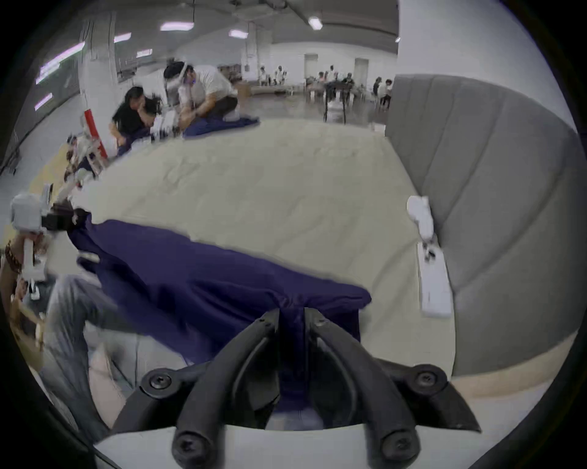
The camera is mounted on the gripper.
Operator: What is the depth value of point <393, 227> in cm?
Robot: About 33.2 cm
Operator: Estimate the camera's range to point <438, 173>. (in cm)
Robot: About 31.0 cm
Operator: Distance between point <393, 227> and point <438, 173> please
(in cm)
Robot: About 19.8 cm
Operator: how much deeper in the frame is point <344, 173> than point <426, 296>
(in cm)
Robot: About 24.3 cm
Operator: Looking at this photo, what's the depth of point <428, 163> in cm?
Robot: About 35.6 cm
